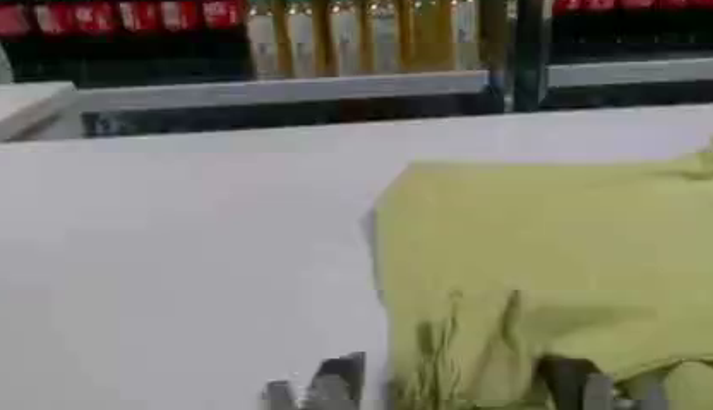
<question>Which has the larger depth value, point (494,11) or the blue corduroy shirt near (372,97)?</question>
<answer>I can't answer that: there isn't a blue corduroy shirt in the photo.</answer>
